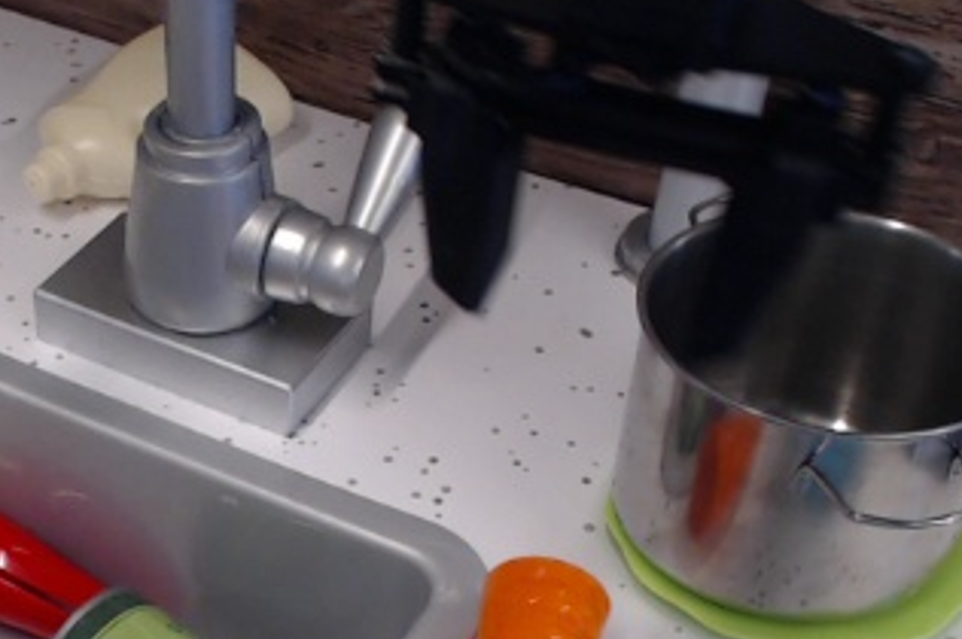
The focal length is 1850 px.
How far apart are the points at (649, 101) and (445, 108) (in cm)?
3.9
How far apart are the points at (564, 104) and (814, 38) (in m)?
0.047
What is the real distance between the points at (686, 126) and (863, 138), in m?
0.032
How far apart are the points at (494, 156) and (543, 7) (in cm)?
3.4
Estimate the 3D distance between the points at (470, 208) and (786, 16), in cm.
6.8
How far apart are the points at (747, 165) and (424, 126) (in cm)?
6.2
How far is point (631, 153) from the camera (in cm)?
35.9
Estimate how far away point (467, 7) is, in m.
0.348
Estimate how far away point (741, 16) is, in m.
0.344
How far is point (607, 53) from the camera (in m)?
0.338
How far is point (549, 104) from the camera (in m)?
0.359
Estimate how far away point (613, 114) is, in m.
0.355
